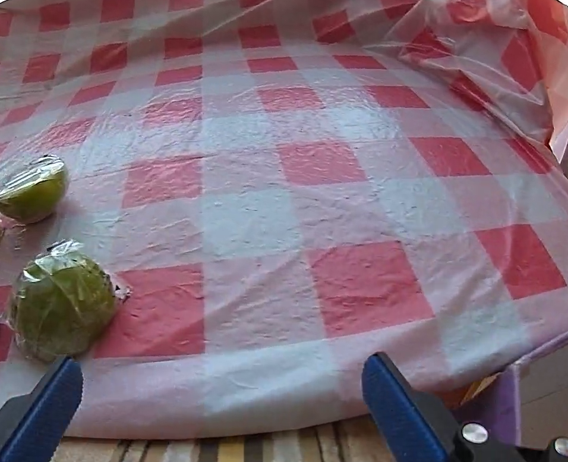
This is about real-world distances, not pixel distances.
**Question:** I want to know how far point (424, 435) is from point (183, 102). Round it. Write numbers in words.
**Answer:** thirty-five centimetres

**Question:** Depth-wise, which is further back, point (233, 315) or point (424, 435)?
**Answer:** point (233, 315)

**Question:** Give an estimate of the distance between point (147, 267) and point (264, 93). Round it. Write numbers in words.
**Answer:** twenty-three centimetres

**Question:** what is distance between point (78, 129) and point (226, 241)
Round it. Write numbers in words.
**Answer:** twenty-four centimetres

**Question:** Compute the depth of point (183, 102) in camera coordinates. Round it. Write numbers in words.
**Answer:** thirty-five centimetres

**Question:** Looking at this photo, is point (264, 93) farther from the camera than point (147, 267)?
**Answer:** yes

